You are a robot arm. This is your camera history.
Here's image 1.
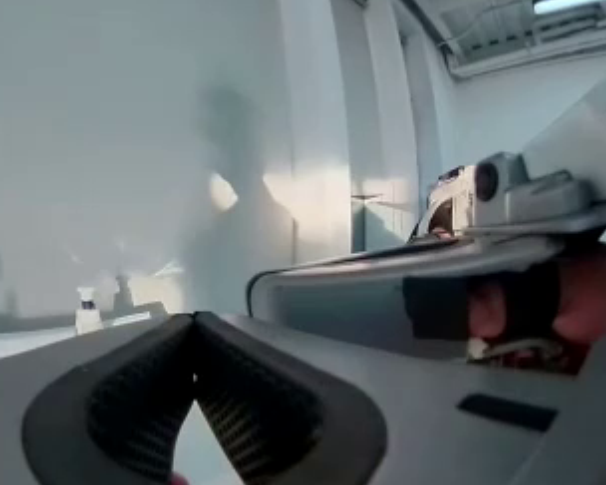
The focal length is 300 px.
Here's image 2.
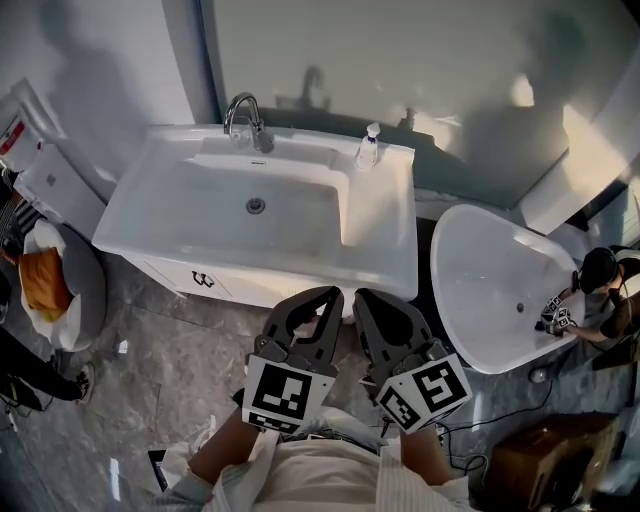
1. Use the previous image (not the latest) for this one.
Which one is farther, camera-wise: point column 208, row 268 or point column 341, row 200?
That would be point column 341, row 200.
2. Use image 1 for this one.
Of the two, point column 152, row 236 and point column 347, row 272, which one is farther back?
It would be point column 152, row 236.
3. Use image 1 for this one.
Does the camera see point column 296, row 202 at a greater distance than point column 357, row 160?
no
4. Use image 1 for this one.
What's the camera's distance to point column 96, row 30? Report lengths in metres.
0.573 meters or so.
